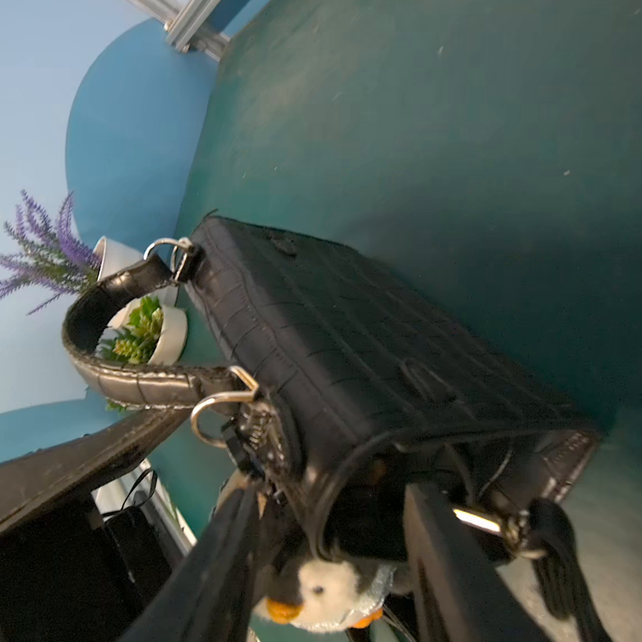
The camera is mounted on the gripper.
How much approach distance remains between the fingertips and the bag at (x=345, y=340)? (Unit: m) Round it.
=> 0.06 m in the pointing direction.
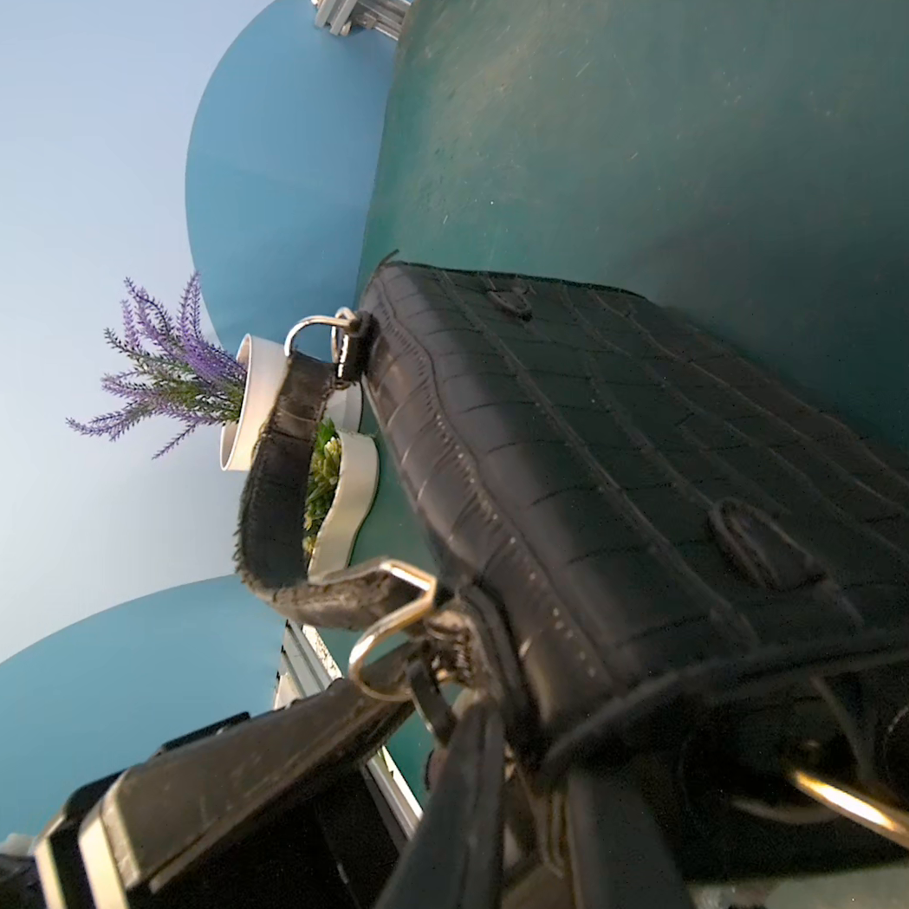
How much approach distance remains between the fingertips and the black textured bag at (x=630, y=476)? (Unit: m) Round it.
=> 0.04 m in the pointing direction.
